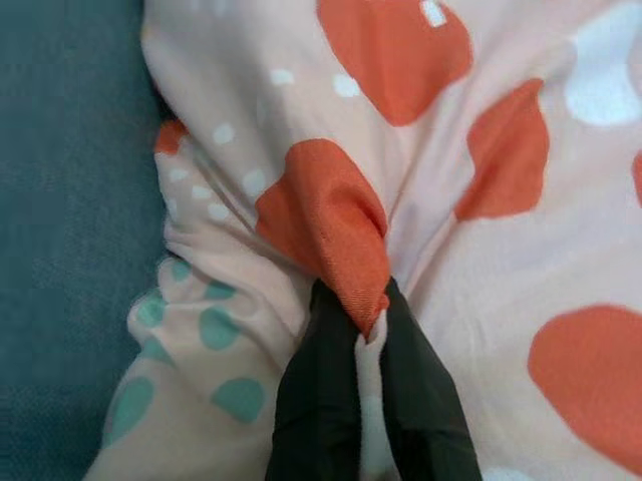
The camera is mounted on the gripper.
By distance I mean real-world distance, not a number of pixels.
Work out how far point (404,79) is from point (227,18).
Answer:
5.0 centimetres
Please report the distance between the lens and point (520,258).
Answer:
9.5 centimetres
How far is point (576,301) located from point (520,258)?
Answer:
1.5 centimetres
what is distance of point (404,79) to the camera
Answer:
10.8 centimetres
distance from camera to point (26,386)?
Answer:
10.0 centimetres
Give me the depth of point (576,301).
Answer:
9.1 centimetres
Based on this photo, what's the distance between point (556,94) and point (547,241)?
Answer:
4.3 centimetres
